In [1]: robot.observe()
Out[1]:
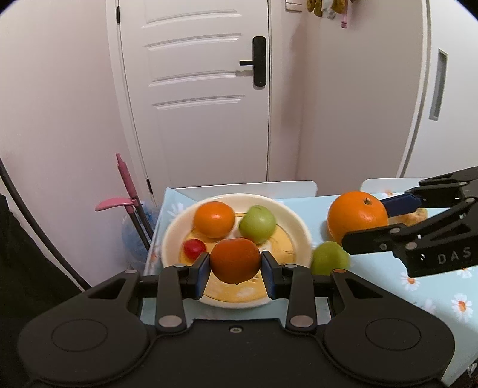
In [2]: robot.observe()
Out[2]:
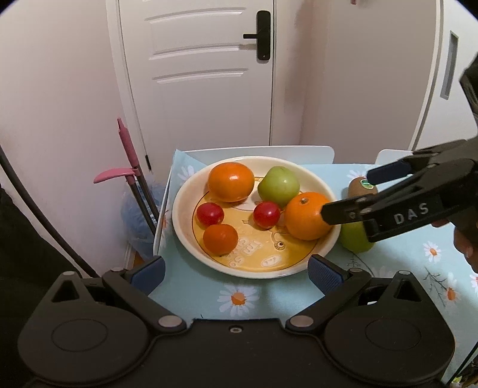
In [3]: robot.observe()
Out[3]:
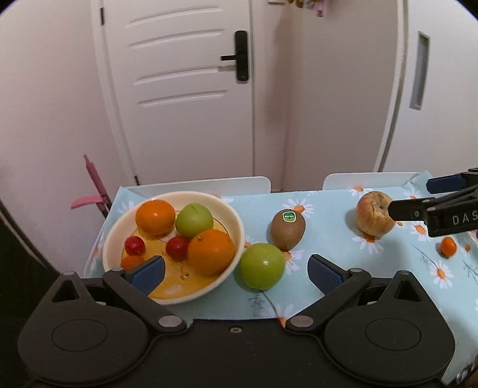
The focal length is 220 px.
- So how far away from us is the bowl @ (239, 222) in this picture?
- Roughly 30.3 centimeters.
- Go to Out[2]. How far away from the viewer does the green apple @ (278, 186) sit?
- That's 26.2 centimeters.
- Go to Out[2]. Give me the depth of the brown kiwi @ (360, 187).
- 28.1 centimeters or so.
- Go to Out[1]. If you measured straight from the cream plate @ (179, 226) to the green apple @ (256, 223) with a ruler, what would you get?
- 11.6 centimeters
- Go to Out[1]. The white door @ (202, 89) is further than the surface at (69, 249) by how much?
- 42.5 centimeters, approximately.
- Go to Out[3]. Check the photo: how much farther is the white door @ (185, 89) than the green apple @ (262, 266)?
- Close to 78.6 centimeters.
